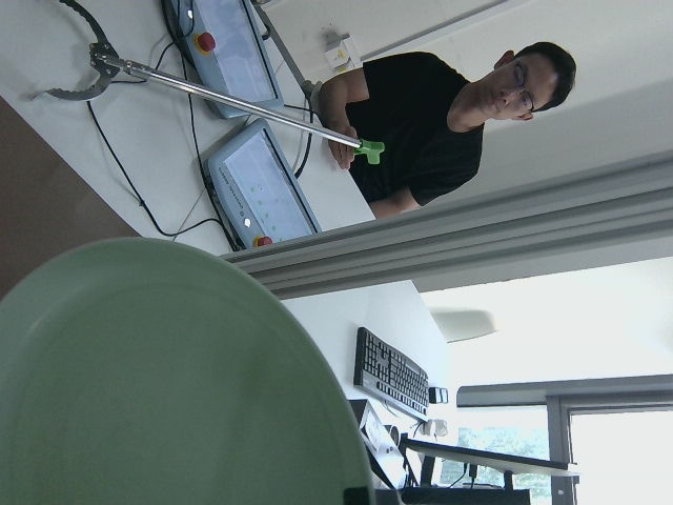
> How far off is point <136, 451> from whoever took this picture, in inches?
I'd say 7.7 inches.
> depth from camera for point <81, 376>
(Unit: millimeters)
Around 203 millimeters.
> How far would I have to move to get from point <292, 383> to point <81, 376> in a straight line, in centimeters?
Approximately 9.0 centimeters.
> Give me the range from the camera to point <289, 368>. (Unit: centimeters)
I'd say 18.7 centimeters.
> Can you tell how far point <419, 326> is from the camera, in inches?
Its depth is about 64.2 inches.
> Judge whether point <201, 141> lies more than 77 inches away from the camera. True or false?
false
